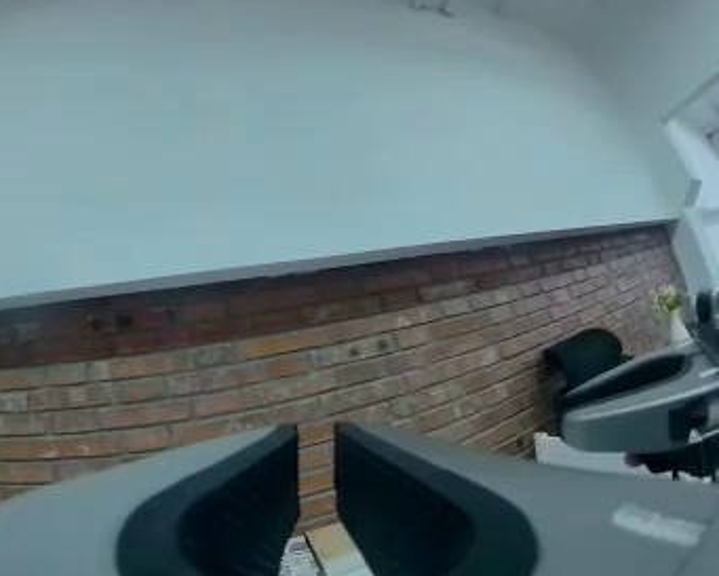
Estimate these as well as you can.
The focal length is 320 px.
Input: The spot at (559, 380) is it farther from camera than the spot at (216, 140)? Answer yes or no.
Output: Yes
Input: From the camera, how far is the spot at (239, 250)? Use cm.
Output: 66.9 centimetres
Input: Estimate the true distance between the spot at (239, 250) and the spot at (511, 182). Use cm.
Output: 96.1 centimetres
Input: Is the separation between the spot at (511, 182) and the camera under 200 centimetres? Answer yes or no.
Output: Yes
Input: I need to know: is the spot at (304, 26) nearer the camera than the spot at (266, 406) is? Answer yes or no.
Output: No
